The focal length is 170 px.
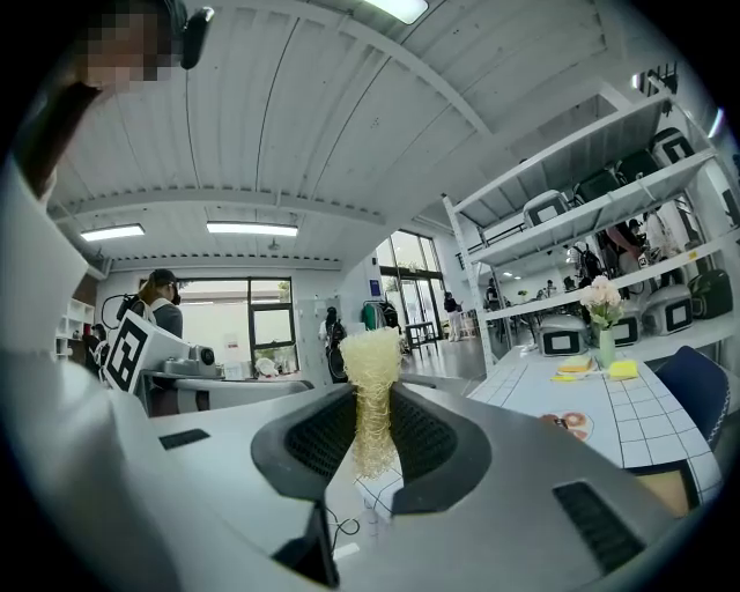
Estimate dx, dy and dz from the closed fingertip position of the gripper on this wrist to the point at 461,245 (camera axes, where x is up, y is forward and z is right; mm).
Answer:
(448, 1087, 661)

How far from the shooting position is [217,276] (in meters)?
2.94

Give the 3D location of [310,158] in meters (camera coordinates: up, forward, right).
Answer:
(1.514, 1.534, -0.689)

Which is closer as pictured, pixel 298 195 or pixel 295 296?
pixel 298 195

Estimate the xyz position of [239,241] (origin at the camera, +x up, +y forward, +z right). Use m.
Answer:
(1.036, 2.609, -2.413)

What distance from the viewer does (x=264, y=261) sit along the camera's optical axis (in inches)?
131.05

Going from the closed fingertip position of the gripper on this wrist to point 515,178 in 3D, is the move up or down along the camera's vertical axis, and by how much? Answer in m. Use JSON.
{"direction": "up", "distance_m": 0.878}

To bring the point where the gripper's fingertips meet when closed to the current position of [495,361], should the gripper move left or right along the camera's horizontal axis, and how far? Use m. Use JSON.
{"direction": "right", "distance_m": 0.853}

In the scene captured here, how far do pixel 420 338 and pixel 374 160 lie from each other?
412.8 centimetres

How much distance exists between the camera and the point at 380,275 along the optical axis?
5171 mm

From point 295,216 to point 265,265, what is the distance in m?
1.54

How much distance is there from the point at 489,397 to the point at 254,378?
3.88 metres

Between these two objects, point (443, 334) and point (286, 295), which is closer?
point (286, 295)

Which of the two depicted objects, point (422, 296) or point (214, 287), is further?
point (422, 296)

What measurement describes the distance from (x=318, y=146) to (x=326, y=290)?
3026 mm

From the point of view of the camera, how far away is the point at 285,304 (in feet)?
12.02

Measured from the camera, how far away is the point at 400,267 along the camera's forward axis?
18.927ft

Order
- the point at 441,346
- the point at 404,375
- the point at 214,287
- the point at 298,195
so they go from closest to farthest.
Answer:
the point at 298,195, the point at 404,375, the point at 214,287, the point at 441,346

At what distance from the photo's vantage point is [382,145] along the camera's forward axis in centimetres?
152.2

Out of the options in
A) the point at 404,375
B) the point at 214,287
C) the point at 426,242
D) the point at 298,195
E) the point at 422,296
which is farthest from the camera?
the point at 426,242

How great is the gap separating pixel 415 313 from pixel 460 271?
347.7cm

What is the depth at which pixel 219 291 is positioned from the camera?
295.6cm

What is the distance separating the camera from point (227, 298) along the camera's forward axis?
3023 mm

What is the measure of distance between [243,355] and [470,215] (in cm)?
421.5

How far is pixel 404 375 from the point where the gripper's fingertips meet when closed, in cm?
284.8

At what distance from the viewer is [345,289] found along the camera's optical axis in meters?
4.29

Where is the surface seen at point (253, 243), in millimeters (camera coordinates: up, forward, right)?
(1029, 2799, -2238)
